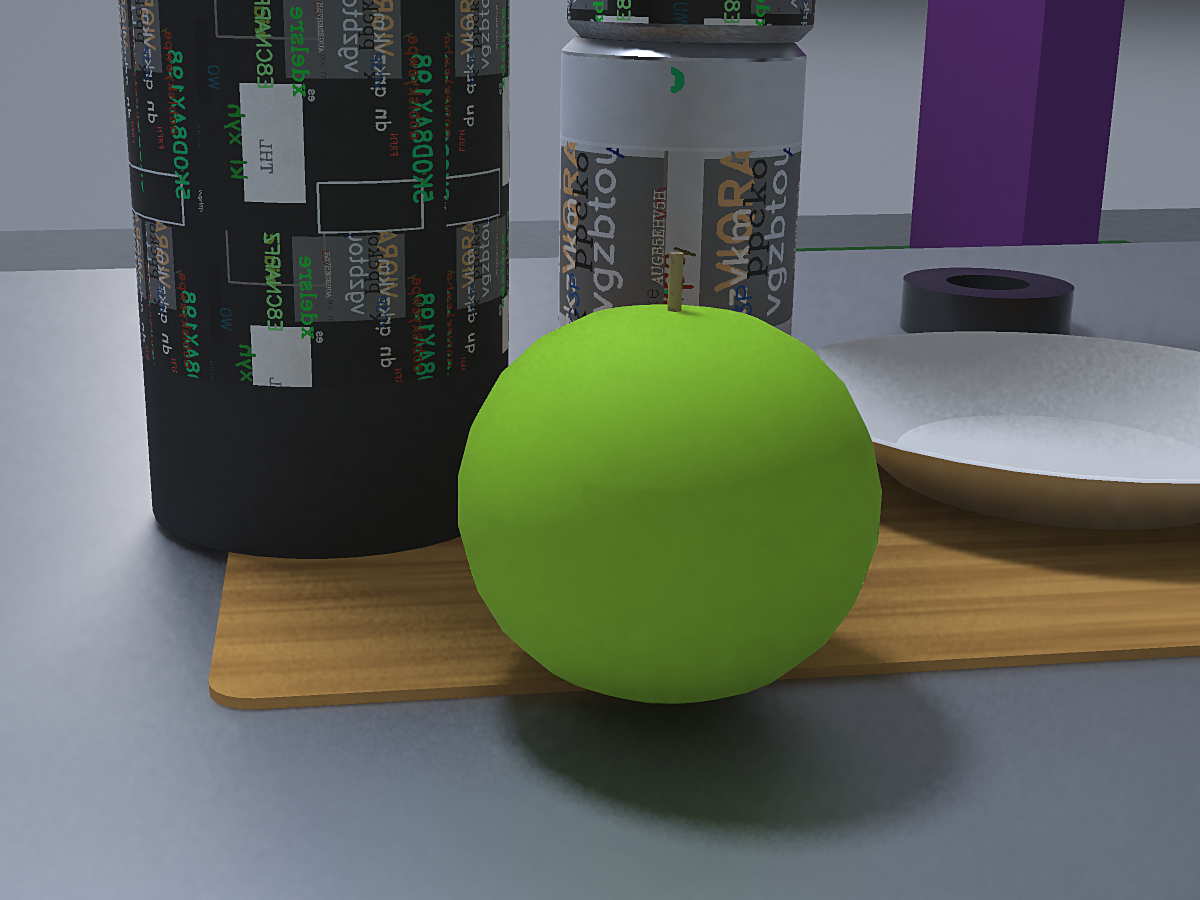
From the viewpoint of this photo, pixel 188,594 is 33.6 cm away.
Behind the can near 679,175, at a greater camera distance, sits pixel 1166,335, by 16.4 cm.
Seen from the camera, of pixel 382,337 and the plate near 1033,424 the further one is the plate near 1033,424.
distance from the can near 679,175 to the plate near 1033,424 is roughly 12.7 cm
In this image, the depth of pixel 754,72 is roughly 44.3 cm.
